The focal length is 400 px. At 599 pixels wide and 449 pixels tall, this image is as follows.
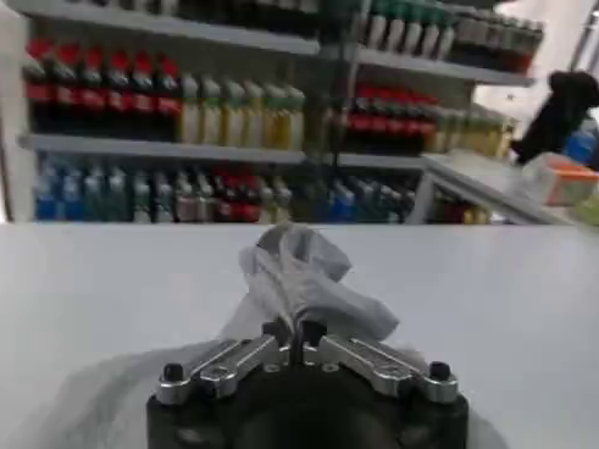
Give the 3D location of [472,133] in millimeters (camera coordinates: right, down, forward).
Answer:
(699, -368, 1689)

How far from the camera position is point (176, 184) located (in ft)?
4.448

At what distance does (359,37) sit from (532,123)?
0.756 meters

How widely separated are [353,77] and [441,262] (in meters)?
0.809

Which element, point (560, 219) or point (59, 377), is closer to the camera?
point (59, 377)

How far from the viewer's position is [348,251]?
61.1 cm

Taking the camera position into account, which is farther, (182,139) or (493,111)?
(493,111)

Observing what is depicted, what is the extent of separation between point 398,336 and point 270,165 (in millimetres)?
1207

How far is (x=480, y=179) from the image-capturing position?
1.228m

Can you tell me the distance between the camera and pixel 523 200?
109.4 cm

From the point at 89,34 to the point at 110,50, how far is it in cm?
9.5

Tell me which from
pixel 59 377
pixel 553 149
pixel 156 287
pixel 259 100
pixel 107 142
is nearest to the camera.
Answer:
pixel 59 377

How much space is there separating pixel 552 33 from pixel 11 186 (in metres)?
2.597

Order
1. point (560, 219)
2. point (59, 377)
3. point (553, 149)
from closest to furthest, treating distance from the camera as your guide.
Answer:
1. point (59, 377)
2. point (560, 219)
3. point (553, 149)

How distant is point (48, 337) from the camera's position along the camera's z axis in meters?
0.345

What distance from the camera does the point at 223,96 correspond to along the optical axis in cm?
129.9

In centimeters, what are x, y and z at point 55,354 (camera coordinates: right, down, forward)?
(-21.1, 11.2, 33.0)

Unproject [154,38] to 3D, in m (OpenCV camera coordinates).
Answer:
(-0.505, -0.645, 1.364)

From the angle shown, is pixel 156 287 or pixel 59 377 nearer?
pixel 59 377

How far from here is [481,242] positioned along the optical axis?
29.29 inches

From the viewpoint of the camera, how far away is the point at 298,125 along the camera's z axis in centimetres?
139.5

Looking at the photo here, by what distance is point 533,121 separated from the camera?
1.523 meters

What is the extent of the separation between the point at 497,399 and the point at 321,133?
3.536 feet
